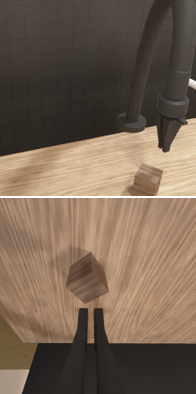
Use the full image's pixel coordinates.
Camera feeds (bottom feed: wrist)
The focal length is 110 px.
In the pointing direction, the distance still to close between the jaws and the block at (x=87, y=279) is 2.4 inches.
